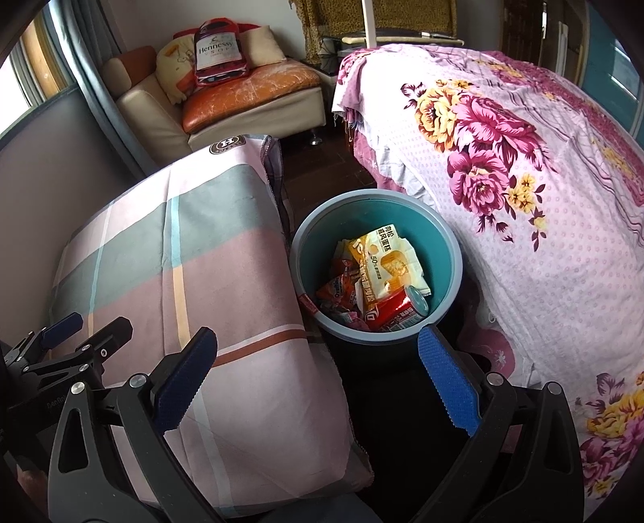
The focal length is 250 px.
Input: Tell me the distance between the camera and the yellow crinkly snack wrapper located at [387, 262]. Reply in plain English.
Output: I'd say 38.1 cm.
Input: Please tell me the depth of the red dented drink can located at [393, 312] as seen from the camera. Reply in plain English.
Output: Maybe 33.2 cm.
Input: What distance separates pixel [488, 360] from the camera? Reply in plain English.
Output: It's roughly 43.8 cm from the lens.
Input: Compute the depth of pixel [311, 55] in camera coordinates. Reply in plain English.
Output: The depth is 115.1 cm.
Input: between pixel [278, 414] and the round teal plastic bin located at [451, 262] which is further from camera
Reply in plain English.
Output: It would be the round teal plastic bin located at [451, 262].
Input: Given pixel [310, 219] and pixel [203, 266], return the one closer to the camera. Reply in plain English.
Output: I'd say pixel [203, 266].
